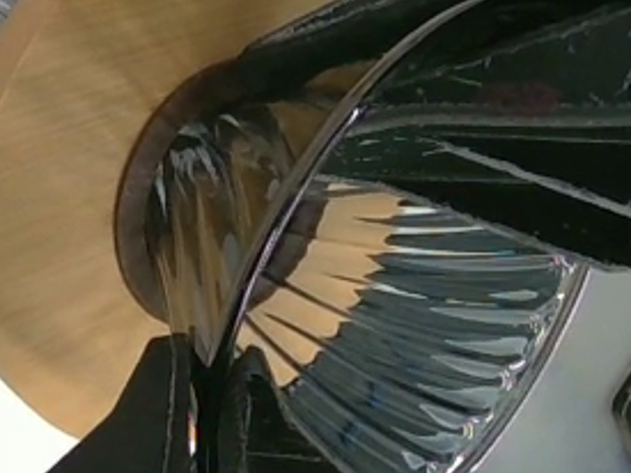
Can you see whether the spot at pixel (42, 380) or the spot at pixel (590, 21) is farther from the camera? Use a full sentence. Answer: Checking the spot at pixel (42, 380) against the spot at pixel (590, 21), the farther from the camera turns out to be the spot at pixel (42, 380).
I'd like the distance from the camera to the spot at pixel (567, 200). I need it in centimetres. Use a full sentence. Answer: The photo places the spot at pixel (567, 200) at a depth of 16.7 cm.
Distance of the spot at pixel (47, 386) from the lens? I need it in centimetres. Use a full sentence. Answer: The spot at pixel (47, 386) appears at a camera distance of 17.1 cm.
